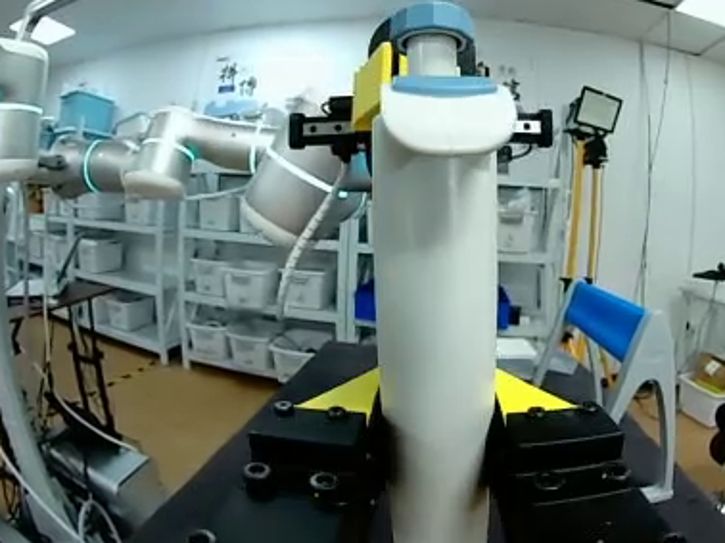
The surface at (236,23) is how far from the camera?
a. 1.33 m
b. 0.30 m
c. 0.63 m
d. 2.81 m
d. 2.81 m
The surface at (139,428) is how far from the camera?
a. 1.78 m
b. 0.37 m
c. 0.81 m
a. 1.78 m
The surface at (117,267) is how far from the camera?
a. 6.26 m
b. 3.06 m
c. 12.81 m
b. 3.06 m
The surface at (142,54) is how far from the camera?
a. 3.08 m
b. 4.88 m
a. 3.08 m
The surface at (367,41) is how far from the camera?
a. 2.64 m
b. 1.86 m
a. 2.64 m
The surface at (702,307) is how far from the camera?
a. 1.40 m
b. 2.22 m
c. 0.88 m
b. 2.22 m
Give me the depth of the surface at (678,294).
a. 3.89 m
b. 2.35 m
b. 2.35 m
